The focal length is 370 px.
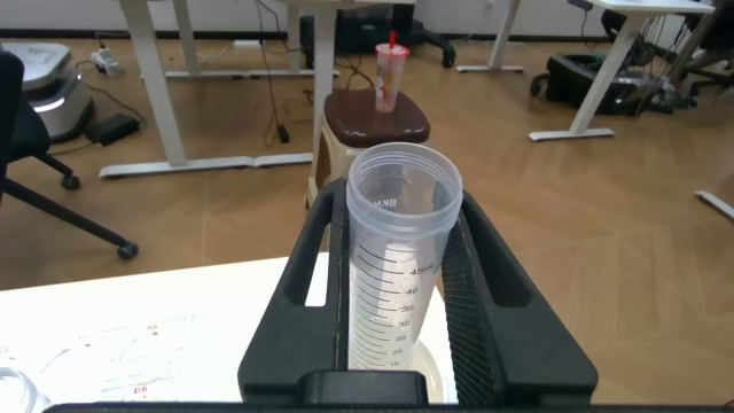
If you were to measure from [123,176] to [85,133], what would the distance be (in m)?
0.386

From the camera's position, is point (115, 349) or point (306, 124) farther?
point (306, 124)

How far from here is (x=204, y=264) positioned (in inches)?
47.79

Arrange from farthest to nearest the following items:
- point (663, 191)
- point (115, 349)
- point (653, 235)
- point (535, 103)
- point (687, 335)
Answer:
point (535, 103), point (663, 191), point (653, 235), point (687, 335), point (115, 349)

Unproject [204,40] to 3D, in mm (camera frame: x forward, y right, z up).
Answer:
(2688, -1160, 1234)

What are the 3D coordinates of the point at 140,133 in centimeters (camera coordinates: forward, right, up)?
(173.0, -104.8, 36.0)

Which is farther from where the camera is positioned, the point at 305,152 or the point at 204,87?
the point at 204,87

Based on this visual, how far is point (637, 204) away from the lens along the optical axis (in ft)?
5.483

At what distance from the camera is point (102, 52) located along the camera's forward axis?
209.8 centimetres

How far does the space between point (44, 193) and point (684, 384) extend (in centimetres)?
221.8

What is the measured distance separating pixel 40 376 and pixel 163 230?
1.160 meters

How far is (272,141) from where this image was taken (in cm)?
178.9

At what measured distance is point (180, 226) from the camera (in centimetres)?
132.2

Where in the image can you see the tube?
(401, 235)

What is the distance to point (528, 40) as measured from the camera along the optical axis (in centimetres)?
337.8

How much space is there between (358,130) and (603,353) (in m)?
0.985

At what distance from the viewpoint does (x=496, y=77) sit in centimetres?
261.9

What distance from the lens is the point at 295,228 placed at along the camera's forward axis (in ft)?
4.496
